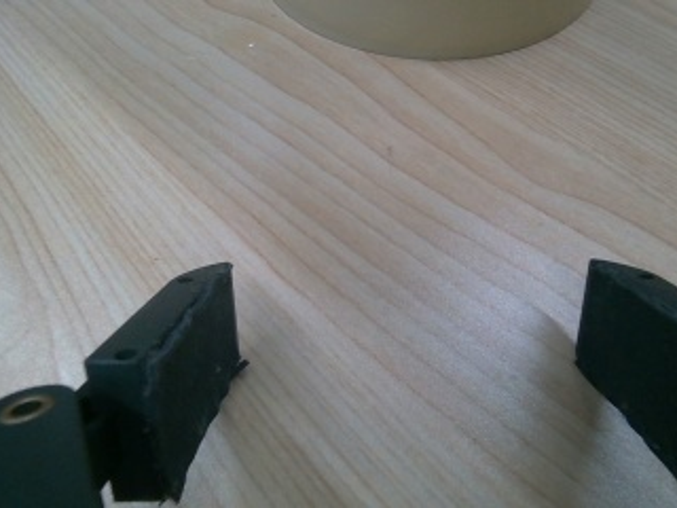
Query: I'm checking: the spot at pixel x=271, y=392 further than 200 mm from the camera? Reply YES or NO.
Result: NO
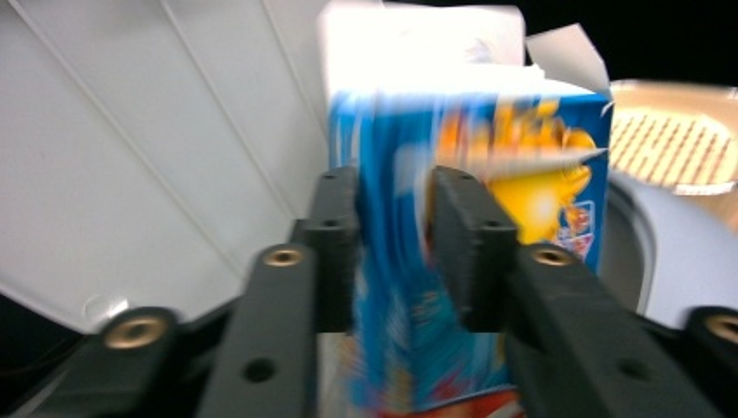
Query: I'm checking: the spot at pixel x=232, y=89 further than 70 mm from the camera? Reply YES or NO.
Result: YES
